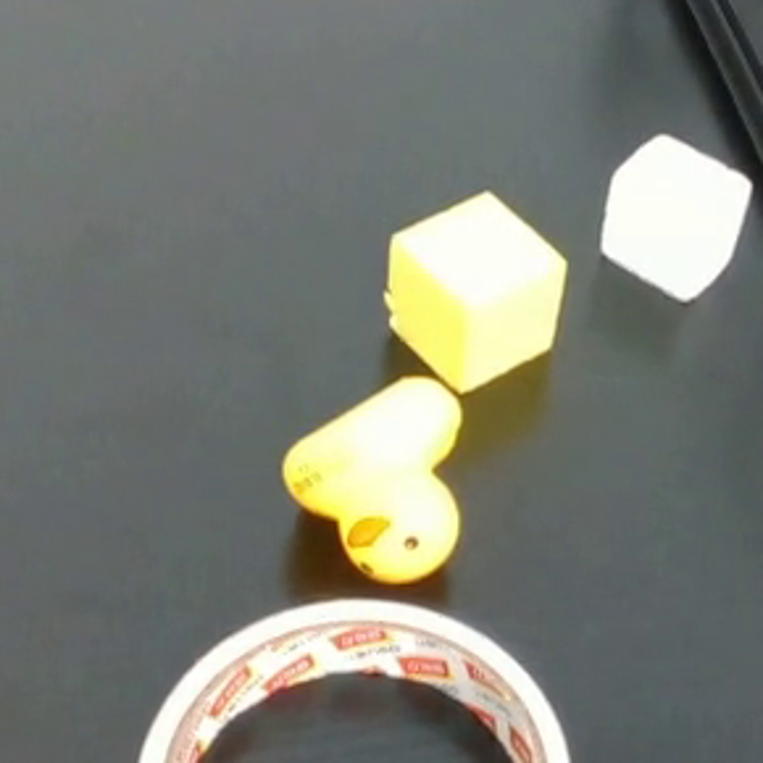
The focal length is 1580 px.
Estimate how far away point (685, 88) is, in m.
0.588
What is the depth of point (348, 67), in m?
0.569
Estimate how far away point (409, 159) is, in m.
0.536
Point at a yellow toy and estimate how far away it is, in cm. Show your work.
Position in the image: (361, 469)
Opposite edges: (352, 411), (443, 562)
Size in the image = √((443 - 352)² + (562 - 411)²) = 176 px
Actual size ≈ 4.4 cm
Distance = focal length × actual size / size in the image = 1580 × 4.4 / 176 = 39.5 cm
